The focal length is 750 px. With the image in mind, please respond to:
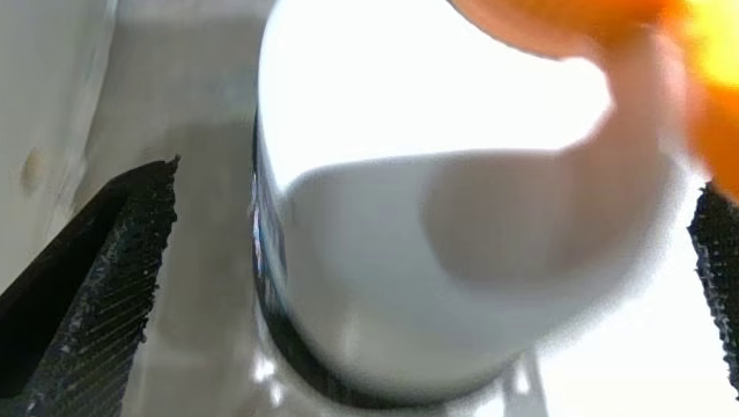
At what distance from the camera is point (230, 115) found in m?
0.340

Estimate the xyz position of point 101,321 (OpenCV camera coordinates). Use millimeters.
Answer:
(-30, 13, 84)

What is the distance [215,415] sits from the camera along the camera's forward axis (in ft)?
1.007

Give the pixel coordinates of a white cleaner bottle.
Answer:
[430, 196]

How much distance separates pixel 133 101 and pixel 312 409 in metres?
0.158

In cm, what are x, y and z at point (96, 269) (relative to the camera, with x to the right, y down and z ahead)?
(-3.2, 0.7, 8.7)

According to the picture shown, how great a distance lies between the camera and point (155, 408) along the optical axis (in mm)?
305

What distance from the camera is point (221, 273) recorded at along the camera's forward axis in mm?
323

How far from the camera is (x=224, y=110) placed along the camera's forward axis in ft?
1.115

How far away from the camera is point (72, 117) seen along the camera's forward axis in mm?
319

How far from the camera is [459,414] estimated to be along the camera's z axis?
0.317 m

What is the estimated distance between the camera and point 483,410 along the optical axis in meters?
0.317

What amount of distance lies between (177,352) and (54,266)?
23.8cm
